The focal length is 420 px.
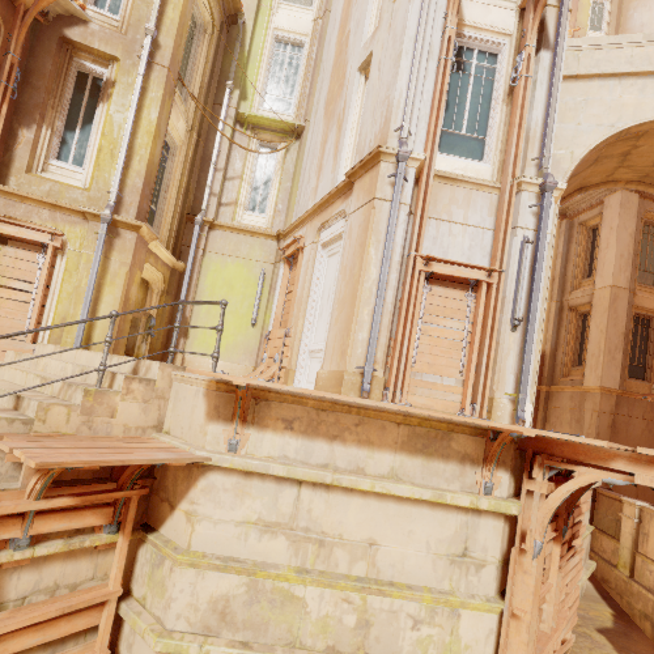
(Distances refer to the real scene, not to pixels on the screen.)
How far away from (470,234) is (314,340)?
3.95 meters

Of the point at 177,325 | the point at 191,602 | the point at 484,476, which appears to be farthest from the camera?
the point at 177,325

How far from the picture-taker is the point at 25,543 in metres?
4.22

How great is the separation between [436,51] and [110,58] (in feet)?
24.0

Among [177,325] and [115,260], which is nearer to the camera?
[177,325]

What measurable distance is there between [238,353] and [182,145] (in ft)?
20.4

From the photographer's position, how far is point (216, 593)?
4824mm

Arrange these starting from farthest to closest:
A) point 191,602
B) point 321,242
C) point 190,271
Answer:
point 190,271, point 321,242, point 191,602

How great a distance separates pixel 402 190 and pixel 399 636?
7.06m

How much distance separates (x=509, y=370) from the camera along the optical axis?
774cm

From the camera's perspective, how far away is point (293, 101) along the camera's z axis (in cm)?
1464

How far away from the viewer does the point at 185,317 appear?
40.3ft

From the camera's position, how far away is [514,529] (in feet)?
19.2

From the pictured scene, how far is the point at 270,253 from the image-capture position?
13030 millimetres

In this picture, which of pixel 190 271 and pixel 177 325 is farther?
pixel 190 271

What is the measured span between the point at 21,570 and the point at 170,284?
8688mm

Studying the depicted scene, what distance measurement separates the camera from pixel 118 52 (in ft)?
32.7

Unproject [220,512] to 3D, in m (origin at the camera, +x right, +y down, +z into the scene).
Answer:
(-1.34, 2.34, 5.04)

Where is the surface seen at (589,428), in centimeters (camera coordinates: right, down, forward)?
(989, 390, 1609)

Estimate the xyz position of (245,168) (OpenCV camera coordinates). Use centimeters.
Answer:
(-266, -505, 1374)

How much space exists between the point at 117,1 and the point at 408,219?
915 centimetres

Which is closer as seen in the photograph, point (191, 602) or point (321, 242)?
point (191, 602)

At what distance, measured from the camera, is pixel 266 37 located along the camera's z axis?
47.5 ft
